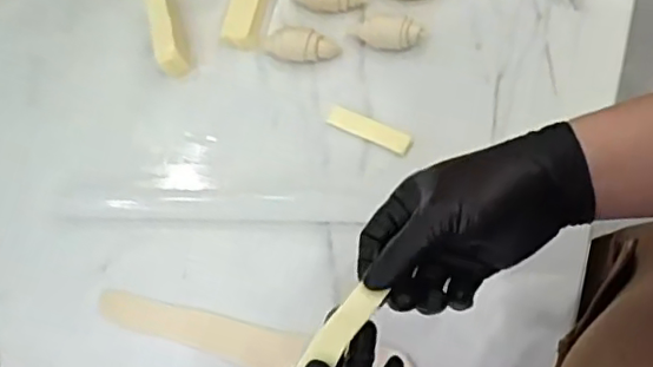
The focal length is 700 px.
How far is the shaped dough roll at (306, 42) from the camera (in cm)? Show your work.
Opposite edges: (262, 47), (340, 48)
True span ≈ 7.1 cm
Apparent span = sqrt((340 - 262)^2 + (48 - 47)^2) = 78 px
Distance = focal length * true span / apparent span = 700 * 7.1 / 78 = 63.7 cm
